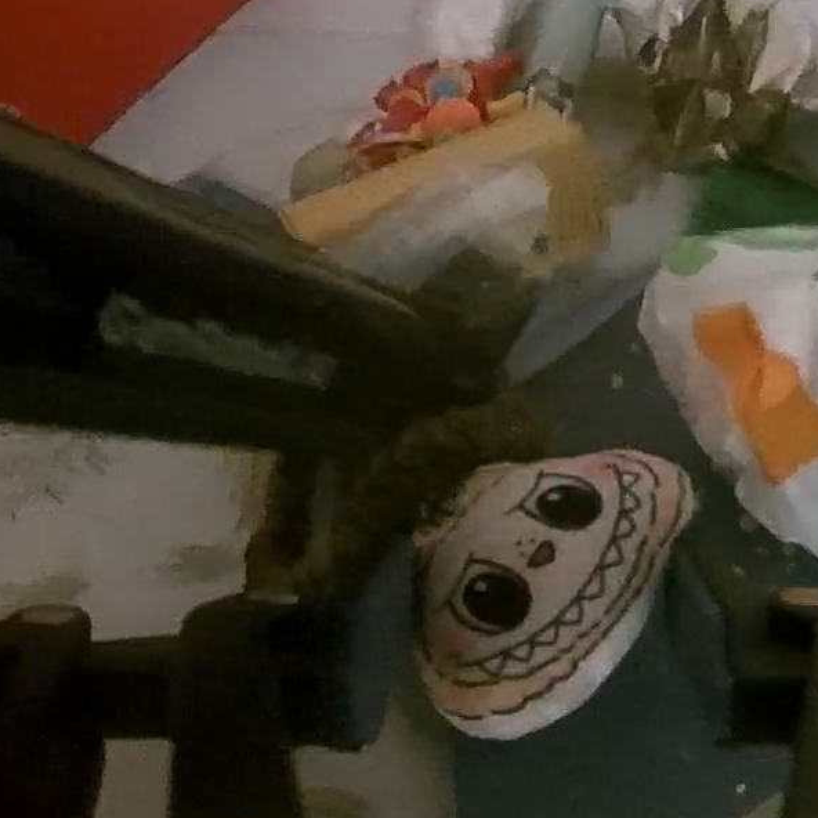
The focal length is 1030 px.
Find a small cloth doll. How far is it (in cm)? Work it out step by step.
Position in the image: (556, 587)
Opposite edges: (552, 457), (558, 720)
Span in the image = √((558 - 552)² + (720 - 457)²) = 263 px
True span ≈ 3.5 cm
Depth = focal length × true span / span in the image = 1030 × 3.5 / 263 = 13.7 cm
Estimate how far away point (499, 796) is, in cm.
16.1
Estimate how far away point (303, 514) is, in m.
0.20
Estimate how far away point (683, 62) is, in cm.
24.7
